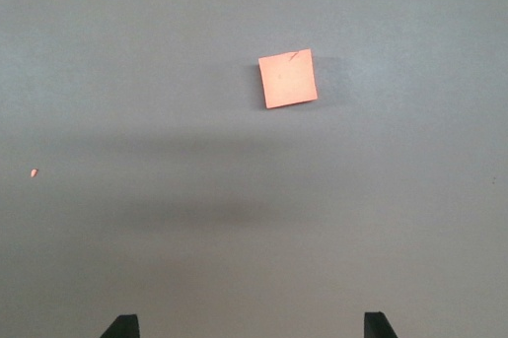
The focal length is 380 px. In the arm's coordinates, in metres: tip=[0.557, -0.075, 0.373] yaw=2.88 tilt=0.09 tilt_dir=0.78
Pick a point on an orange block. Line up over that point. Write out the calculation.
Orange block: pixel (287, 72)
Going straight down, the gripper lands at: (279, 170)
Gap right in the picture ≈ 0.012 m
Gap up in the picture ≈ 0.128 m
Picture right, in the arm's axes = (cos(yaw), sin(yaw)) = (cos(2.88), sin(2.88)) = (-0.966, 0.259)
Picture up, in the arm's axes = (-sin(yaw), cos(yaw)) = (-0.259, -0.966)
Move = gap right × picture right + gap up × picture up = 0.012 × (-0.966, 0.259) + 0.128 × (-0.259, -0.966) = (-0.045, -0.121) m
New position = tip + move = (0.557, -0.075) + (-0.045, -0.121) = (0.512, -0.196) m
Distance to move = √((-0.045)² + (-0.121)²) = 0.129 m
Lined up to begin with (within 0.02 m)? 0.129 ≥ 0.02, so no
